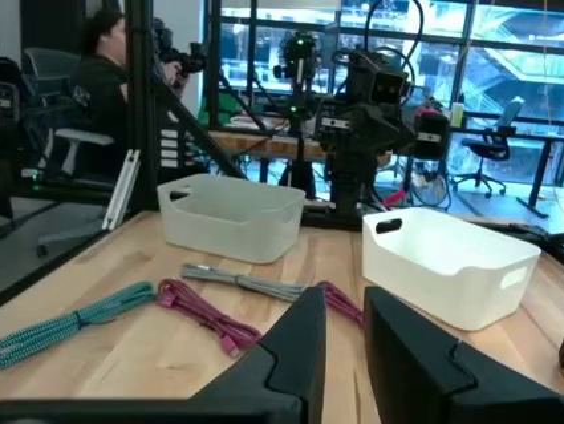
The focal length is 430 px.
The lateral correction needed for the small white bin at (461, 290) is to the right.
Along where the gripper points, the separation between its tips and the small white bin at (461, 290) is 12.5 inches.
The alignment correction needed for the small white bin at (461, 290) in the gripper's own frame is 5.8 inches to the right and 6.3 inches down.
